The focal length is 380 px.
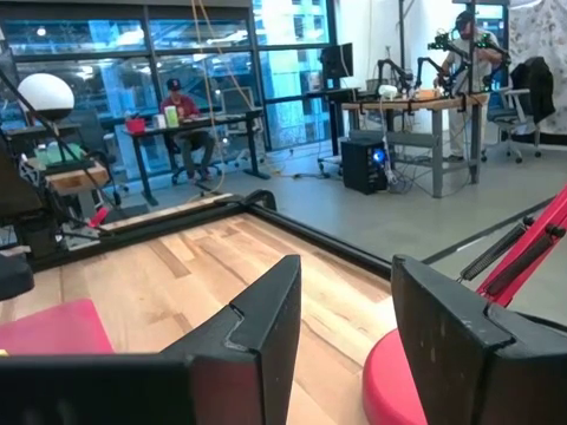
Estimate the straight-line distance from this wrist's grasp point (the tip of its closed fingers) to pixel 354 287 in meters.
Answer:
0.391

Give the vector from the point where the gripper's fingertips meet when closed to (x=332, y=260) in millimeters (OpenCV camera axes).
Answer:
(54, 53, 463)

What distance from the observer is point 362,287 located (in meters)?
0.482

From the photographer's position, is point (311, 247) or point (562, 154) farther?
point (562, 154)

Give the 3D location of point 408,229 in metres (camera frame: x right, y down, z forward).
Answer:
(0.844, 0.116, 2.532)

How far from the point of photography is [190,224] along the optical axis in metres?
0.834

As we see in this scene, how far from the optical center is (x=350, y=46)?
376.7cm

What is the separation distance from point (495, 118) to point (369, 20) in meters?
1.696

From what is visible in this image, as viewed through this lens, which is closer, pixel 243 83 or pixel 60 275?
pixel 60 275

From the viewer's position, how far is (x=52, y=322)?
38.2 cm

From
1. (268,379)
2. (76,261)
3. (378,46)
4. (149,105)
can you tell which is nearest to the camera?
(268,379)

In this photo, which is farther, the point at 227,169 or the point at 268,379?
the point at 227,169

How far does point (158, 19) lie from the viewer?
421.2 centimetres

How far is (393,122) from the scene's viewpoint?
3.553 m

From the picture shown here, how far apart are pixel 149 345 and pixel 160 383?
42.6cm

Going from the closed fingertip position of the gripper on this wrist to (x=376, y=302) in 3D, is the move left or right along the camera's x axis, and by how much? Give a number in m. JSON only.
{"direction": "right", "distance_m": 0.089}

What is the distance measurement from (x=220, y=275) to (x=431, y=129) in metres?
3.111

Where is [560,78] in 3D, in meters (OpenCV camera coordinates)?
(2.783, -1.349, 3.595)

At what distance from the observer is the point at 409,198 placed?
3.167 meters

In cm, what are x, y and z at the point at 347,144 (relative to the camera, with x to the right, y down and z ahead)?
(62.8, -65.6, 367.9)

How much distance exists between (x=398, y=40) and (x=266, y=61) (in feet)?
5.845

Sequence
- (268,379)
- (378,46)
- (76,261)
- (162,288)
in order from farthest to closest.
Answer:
1. (378,46)
2. (76,261)
3. (162,288)
4. (268,379)

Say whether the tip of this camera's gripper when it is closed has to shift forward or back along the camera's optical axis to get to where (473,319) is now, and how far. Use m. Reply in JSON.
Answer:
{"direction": "back", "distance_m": 0.041}

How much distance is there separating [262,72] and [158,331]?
455.6 centimetres

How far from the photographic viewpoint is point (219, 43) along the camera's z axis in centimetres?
439.8

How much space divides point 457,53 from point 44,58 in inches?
154.75

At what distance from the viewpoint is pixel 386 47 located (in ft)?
11.360
